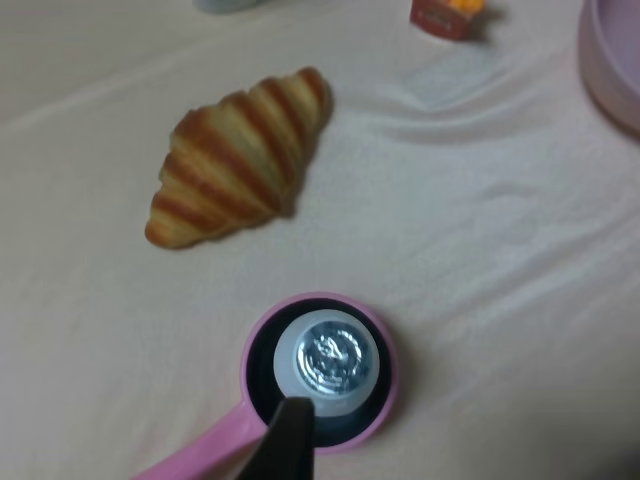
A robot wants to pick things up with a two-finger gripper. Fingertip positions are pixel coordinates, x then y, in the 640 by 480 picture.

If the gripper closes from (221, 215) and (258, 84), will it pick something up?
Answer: No

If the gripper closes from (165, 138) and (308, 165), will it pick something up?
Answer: Yes

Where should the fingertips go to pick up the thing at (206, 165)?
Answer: [[169, 126], [304, 178]]

